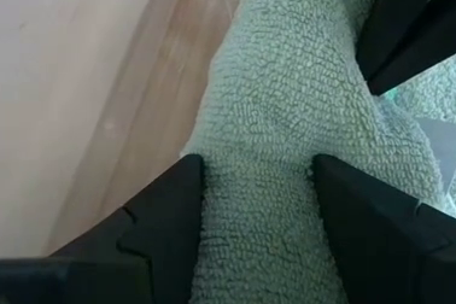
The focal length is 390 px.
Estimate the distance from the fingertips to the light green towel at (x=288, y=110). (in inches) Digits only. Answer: 0.7
